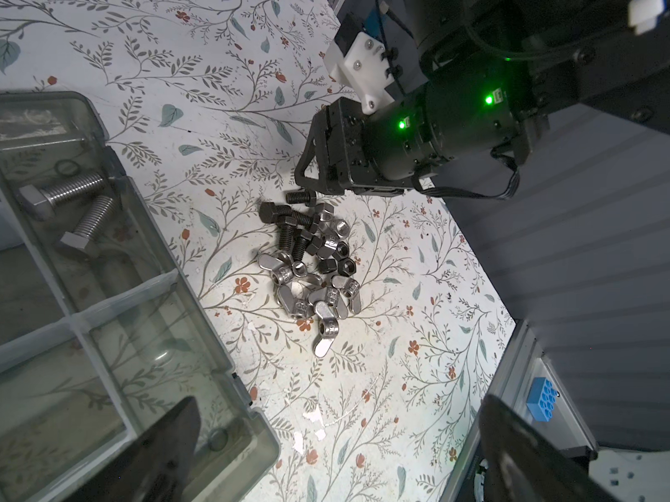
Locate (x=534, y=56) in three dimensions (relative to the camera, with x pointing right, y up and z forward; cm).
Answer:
(10.5, 9.5, 14.6)

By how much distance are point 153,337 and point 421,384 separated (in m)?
0.308

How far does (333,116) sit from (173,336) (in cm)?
21.5

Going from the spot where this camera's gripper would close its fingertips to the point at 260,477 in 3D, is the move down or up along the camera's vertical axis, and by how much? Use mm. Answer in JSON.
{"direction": "down", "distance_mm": 97}

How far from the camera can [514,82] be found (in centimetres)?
16.1

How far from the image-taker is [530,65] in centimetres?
15.5

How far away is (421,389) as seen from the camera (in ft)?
1.188

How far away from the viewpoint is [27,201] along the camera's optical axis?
0.195 meters

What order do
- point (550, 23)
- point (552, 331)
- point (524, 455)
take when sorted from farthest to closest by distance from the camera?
point (552, 331) → point (550, 23) → point (524, 455)

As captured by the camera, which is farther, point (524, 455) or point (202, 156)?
point (202, 156)

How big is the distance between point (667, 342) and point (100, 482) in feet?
2.205

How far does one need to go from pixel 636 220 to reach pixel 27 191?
66.8cm

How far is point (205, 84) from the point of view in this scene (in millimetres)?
334

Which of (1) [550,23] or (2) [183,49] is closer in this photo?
(1) [550,23]

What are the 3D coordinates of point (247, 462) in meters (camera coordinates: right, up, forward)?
(-0.070, -0.159, 0.228)

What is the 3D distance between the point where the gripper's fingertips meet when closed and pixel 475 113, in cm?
17.7

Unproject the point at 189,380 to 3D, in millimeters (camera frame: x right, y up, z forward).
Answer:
(-119, -99, 233)

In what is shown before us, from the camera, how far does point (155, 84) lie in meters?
0.301

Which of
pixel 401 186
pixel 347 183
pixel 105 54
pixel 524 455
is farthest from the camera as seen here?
pixel 105 54

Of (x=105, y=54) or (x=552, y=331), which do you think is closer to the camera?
(x=105, y=54)

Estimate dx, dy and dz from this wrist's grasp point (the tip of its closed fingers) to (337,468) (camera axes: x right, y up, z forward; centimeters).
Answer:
(0.2, -14.7, 18.1)

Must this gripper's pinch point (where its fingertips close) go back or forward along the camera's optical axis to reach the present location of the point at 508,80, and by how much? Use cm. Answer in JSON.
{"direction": "forward", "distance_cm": 6.7}

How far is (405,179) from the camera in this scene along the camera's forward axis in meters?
0.243

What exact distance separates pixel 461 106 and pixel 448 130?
0.015 metres

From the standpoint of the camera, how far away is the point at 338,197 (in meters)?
0.391

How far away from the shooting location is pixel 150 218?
0.215 meters

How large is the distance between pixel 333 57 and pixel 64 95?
0.689 ft
